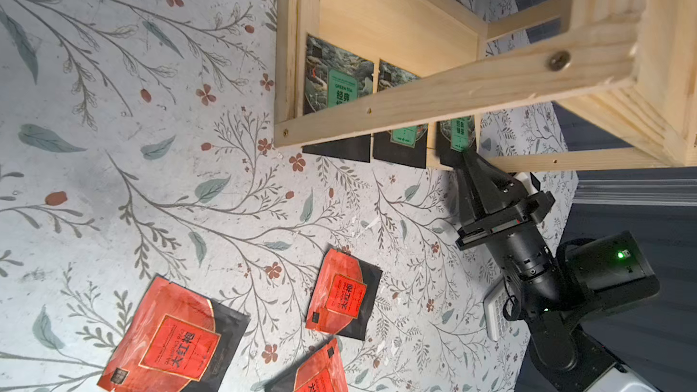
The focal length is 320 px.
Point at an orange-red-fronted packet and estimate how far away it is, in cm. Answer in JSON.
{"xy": [170, 361], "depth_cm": 24.3}
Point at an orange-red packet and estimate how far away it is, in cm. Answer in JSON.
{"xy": [348, 277], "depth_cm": 34.5}
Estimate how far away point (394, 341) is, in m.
0.407
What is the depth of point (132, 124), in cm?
21.8
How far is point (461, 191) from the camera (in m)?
0.406
